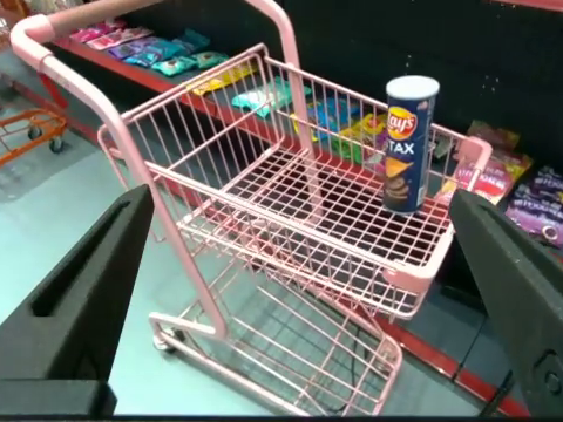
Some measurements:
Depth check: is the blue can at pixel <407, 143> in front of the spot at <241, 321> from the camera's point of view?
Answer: Yes.
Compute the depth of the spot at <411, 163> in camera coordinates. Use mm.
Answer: That's 563 mm.
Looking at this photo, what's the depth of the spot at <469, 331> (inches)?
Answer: Depth: 40.0 in.
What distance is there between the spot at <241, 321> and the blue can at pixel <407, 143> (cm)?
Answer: Estimated: 79.1 cm.
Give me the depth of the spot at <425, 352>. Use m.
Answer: Roughly 0.996 m.
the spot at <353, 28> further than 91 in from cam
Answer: No.
